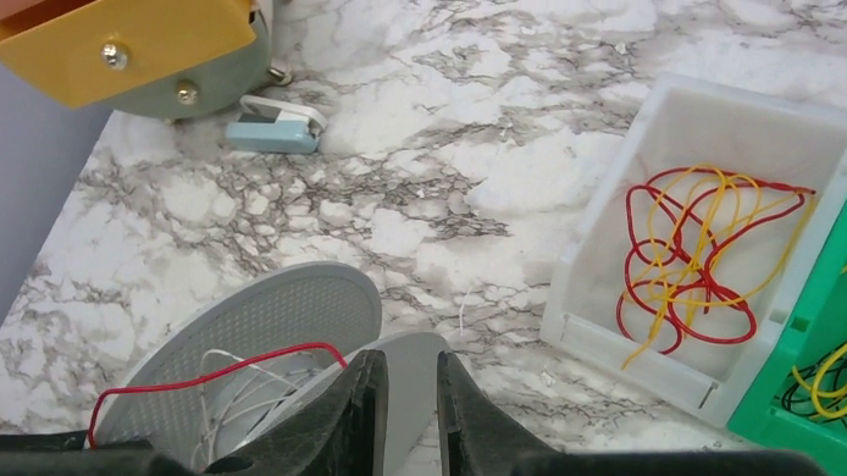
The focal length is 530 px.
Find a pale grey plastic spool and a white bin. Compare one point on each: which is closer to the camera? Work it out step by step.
Pale grey plastic spool: at (309, 304), depth ≈ 26.7 cm
White bin: at (776, 139), depth ≈ 31.6 cm
Compare the depths: 26.7 < 31.6
Closer: pale grey plastic spool
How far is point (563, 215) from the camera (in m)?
0.408
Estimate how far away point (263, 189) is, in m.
0.525
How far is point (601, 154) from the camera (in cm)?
41.3
